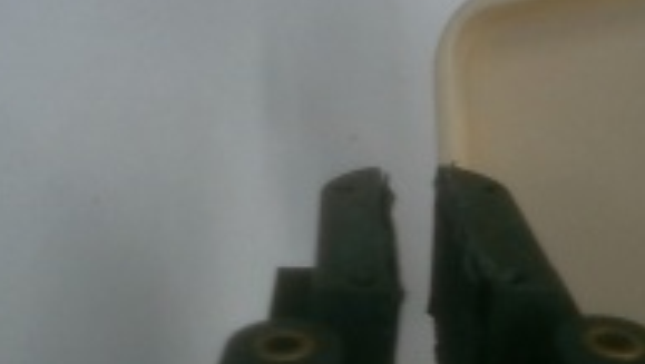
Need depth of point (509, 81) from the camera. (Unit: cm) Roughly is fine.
Approx. 14 cm.

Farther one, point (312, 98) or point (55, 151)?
Point (312, 98).

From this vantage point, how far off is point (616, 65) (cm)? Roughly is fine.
Approx. 12 cm.

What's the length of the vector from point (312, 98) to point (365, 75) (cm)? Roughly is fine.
Approx. 2 cm.

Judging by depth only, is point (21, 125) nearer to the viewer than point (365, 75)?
Yes.

